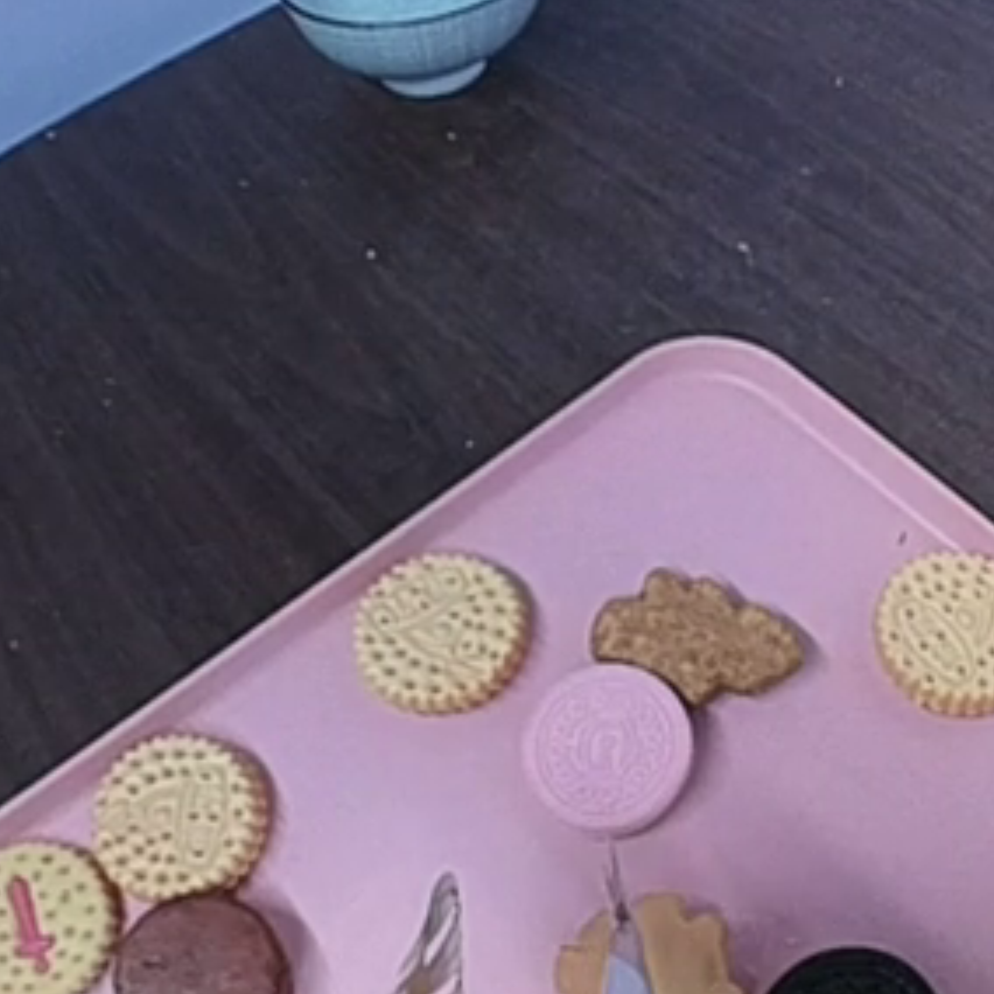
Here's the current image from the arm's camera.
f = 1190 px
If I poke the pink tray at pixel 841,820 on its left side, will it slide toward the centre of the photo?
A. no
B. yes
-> A
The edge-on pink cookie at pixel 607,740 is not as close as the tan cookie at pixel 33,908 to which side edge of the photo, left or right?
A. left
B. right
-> A
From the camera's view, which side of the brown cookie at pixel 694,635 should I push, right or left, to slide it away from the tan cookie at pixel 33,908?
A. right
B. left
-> B
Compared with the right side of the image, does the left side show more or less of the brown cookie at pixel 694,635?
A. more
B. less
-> B
